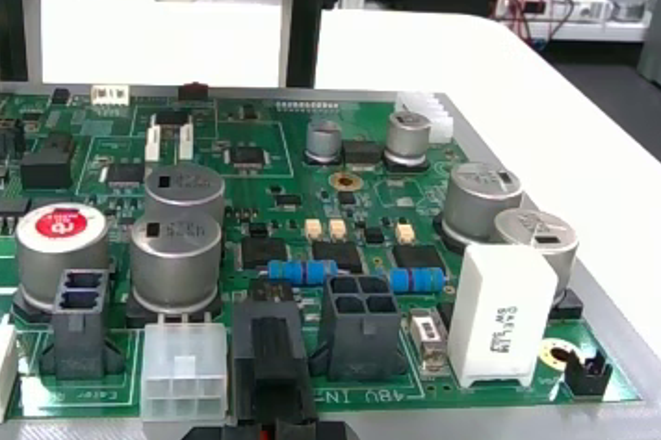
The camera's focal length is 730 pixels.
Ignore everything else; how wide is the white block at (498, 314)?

16 mm

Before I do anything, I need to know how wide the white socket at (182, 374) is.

15 mm

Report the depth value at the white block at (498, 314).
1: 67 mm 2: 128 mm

2

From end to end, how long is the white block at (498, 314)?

25 mm

